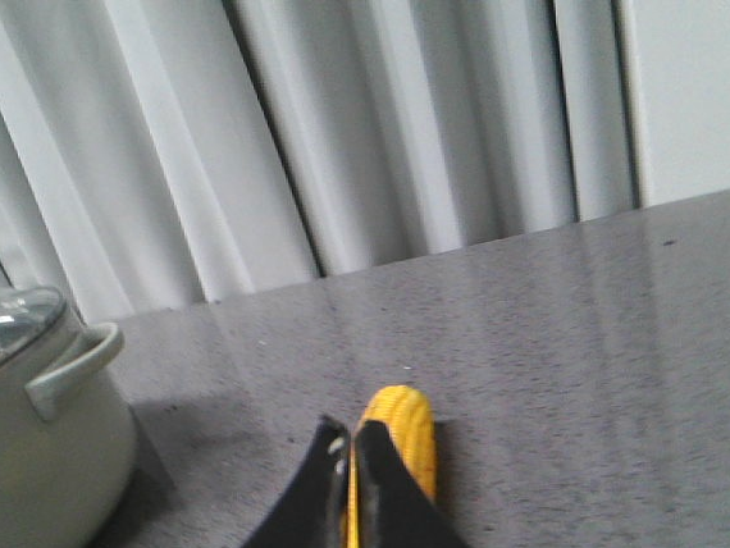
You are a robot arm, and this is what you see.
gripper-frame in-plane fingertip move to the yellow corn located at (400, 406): 0.032 meters right and 0.120 meters down.
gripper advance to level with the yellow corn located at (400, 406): 0.223 meters.
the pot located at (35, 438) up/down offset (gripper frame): 0.127 meters down.
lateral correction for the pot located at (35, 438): Left.
